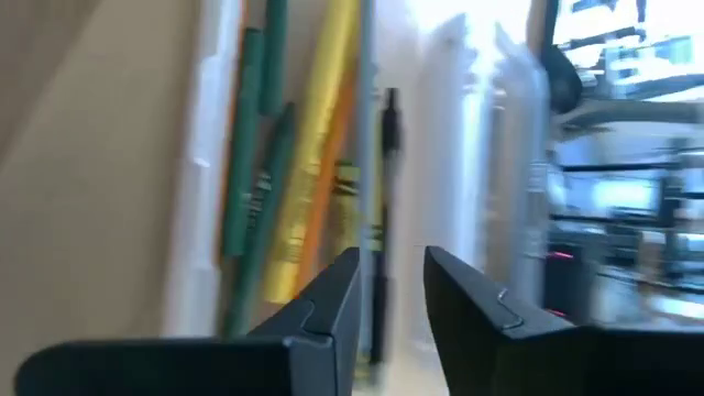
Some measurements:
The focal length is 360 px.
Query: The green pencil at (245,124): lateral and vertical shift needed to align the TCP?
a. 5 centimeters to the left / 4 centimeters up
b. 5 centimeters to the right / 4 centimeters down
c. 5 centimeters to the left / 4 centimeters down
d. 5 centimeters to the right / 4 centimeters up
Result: a
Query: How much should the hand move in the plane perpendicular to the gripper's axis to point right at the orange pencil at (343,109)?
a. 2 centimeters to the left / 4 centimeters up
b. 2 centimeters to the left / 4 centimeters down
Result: a
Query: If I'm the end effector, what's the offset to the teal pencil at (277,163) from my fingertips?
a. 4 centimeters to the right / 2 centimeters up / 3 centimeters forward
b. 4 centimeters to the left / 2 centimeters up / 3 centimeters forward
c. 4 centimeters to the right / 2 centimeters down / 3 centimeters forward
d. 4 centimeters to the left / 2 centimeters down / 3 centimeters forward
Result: b
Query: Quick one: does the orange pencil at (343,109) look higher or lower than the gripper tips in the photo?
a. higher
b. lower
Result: a
